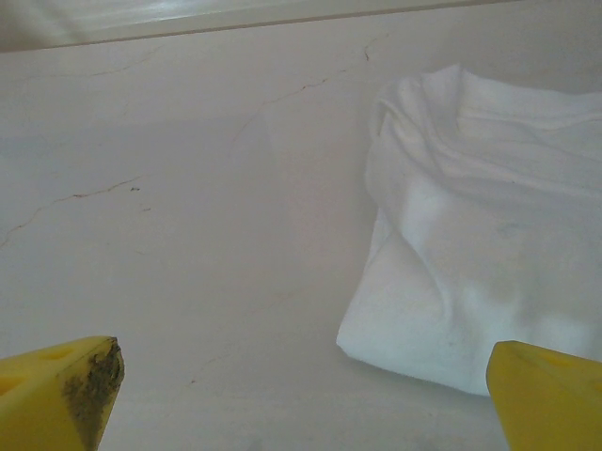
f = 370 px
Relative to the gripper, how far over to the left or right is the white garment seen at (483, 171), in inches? Estimate: 3.1 inches to the right.
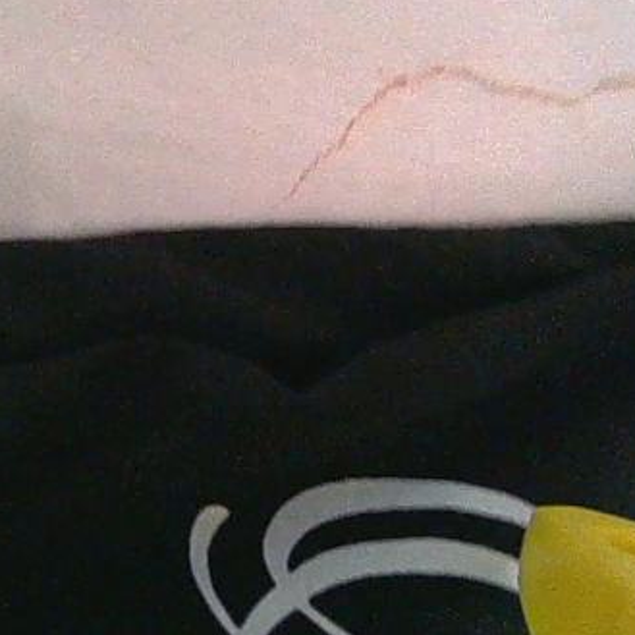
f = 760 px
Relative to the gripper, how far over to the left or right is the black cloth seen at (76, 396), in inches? Estimate: 0.9 inches to the left.
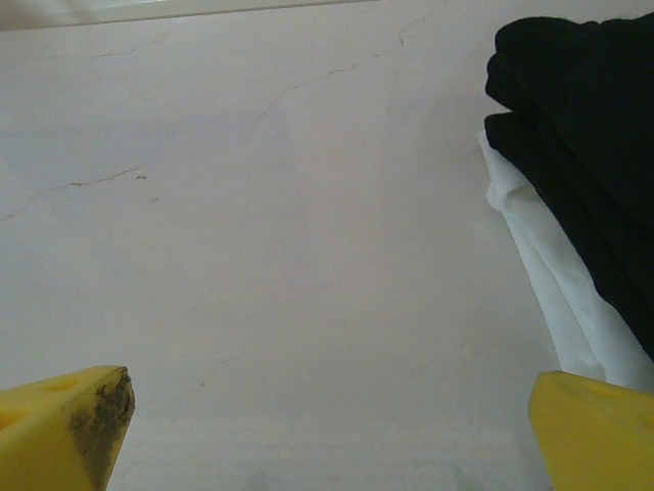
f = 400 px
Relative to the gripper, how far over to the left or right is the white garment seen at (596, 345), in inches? Estimate: 3.6 inches to the right.
